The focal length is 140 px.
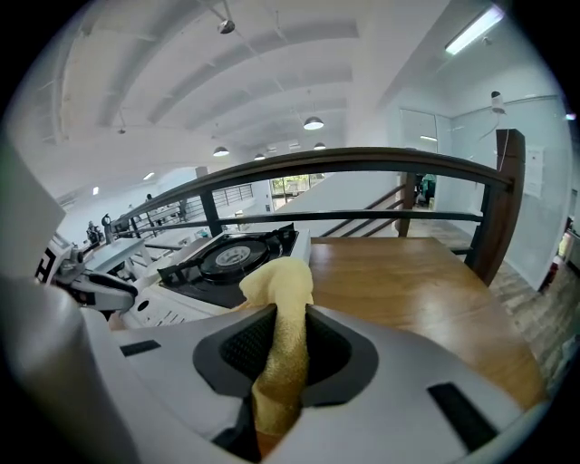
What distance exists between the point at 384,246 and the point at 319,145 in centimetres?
671.5

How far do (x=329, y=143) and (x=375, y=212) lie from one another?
684.1 centimetres

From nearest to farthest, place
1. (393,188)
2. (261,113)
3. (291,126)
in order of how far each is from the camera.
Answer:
1. (393,188)
2. (261,113)
3. (291,126)

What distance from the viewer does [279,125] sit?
186.83 inches

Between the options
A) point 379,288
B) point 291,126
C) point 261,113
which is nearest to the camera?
point 379,288

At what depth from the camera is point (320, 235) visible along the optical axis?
228.7cm

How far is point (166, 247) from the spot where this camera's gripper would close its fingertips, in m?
1.34

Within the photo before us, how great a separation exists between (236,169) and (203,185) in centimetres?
21.6

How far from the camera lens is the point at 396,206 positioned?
1.63m

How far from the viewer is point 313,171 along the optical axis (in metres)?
0.45

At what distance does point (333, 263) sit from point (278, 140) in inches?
289.62

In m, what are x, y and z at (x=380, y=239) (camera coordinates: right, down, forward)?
(0.312, 0.011, 0.413)

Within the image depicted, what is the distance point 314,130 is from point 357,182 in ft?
17.78

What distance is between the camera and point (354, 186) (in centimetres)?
178.3

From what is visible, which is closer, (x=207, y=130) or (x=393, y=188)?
(x=393, y=188)

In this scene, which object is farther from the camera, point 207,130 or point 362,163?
point 207,130

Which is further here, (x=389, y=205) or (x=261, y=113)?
(x=261, y=113)

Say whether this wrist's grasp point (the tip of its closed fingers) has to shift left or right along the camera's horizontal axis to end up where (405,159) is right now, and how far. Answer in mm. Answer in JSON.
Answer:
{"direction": "right", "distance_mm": 390}

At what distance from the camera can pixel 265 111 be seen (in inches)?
145.57

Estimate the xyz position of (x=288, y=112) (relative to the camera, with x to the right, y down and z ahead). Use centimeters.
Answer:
(0.4, -451.6, 396.6)

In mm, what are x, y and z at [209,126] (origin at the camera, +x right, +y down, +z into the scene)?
(-2863, -4006, 3742)

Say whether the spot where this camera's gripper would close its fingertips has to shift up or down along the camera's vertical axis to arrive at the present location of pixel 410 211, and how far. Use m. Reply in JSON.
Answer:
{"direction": "up", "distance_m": 0.147}

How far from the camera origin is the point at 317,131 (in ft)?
17.48

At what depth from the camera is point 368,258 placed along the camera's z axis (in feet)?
1.09

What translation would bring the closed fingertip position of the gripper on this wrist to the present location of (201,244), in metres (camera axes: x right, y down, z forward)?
(-0.388, -0.017, 0.452)

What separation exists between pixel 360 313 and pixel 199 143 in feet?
21.48

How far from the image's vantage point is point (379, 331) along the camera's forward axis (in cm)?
6.4
